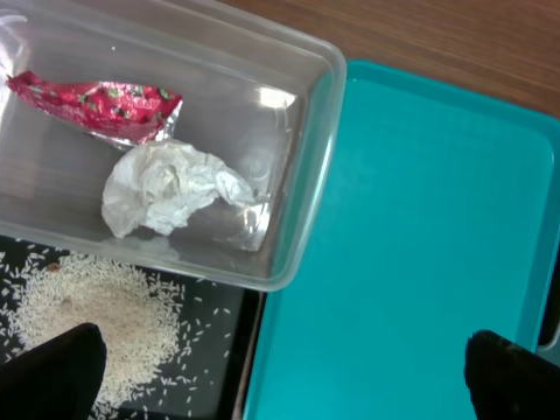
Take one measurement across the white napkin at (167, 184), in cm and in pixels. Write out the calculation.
Physical size ≈ 10.6 cm
Edge pixels: (101, 208), (224, 164)
Size in the image = √((224 − 101)² + (208 − 164)²) = 131 px
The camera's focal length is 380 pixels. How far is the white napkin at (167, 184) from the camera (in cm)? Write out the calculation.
Distance from the camera = focal length × physical size ÷ size in the image = 380 × 10.6 ÷ 131 = 30.7 cm
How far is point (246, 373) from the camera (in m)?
0.37
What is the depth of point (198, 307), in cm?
36.3
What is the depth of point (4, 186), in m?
0.33
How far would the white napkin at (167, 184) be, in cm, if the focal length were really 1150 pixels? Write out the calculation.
Distance from the camera = focal length × physical size ÷ size in the image = 1150 × 10.6 ÷ 131 = 93.1 cm
